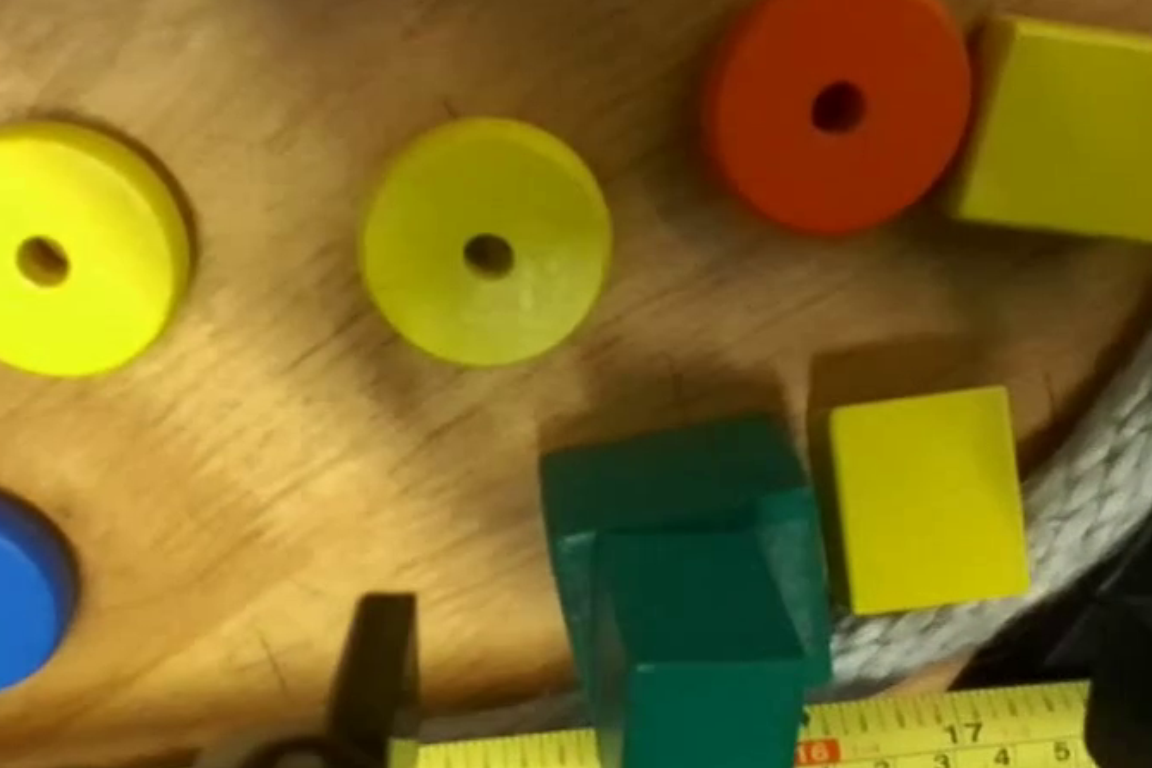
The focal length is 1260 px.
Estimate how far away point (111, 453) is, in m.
0.207
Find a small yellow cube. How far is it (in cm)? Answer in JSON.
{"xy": [1096, 99], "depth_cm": 17.6}
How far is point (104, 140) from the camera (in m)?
0.178
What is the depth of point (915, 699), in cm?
21.4
